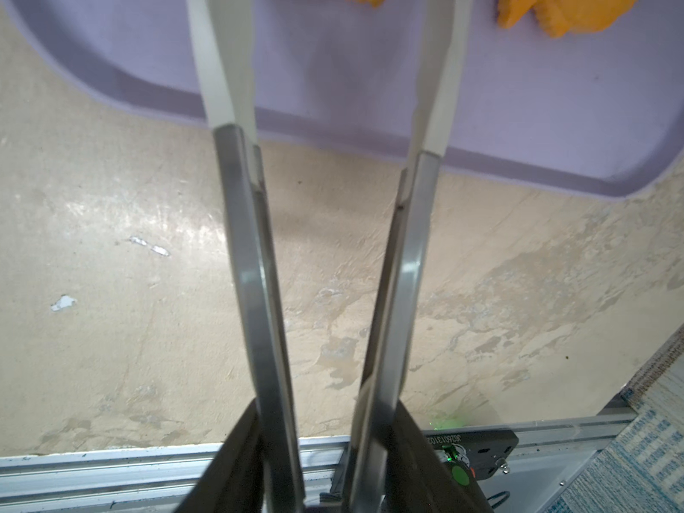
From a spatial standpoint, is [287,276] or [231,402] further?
[231,402]

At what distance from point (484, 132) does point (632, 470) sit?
1.703 ft

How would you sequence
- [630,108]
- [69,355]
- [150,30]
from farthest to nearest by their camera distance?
[630,108] > [69,355] > [150,30]

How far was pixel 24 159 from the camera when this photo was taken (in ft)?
0.338

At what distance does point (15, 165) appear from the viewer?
10.3 centimetres

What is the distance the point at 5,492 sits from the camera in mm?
175

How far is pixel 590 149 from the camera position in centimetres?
17.4

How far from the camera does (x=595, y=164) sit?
180mm

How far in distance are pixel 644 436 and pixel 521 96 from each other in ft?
1.621

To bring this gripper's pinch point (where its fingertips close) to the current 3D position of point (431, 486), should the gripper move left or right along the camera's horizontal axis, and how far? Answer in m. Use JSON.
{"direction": "right", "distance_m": 0.023}

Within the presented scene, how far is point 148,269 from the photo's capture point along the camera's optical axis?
13.5cm

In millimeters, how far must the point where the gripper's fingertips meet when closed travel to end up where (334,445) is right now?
212

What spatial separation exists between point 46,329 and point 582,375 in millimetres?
436

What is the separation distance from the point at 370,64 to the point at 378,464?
133 mm

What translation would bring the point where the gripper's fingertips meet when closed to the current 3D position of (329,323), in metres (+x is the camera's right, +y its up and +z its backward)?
(-0.004, 0.010, -0.088)

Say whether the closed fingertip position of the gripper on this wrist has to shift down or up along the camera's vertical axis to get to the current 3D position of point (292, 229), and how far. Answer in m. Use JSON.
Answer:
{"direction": "up", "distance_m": 0.063}

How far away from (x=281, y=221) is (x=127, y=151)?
0.069 meters

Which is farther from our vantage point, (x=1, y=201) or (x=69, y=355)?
(x=69, y=355)

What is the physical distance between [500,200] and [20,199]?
23.3cm

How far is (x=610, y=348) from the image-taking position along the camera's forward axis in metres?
0.299

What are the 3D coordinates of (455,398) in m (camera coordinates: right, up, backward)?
(0.100, -0.118, -0.265)

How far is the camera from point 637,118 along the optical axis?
17.3cm

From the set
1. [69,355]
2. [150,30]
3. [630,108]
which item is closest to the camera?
[150,30]

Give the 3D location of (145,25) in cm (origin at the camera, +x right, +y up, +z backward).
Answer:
(-6.9, 7.5, -9.6)

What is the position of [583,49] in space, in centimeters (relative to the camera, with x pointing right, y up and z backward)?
(11.6, 9.3, -14.5)

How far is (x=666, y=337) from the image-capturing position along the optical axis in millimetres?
322

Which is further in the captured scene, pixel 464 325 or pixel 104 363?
pixel 464 325
